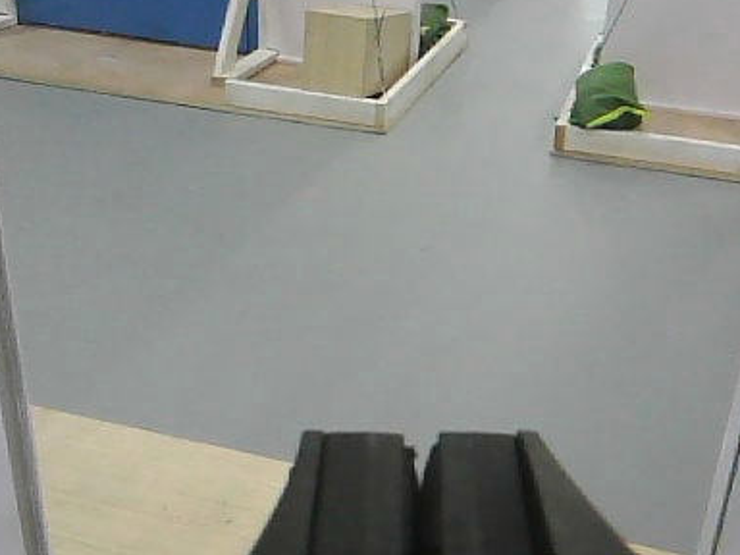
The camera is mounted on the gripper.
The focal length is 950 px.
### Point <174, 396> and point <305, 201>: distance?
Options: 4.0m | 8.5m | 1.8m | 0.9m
0.9m

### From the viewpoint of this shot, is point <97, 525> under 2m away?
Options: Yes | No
Yes

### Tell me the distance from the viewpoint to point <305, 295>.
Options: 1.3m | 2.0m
2.0m

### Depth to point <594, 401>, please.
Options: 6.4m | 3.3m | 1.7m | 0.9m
1.7m

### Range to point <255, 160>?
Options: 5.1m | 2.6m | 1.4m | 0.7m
2.6m

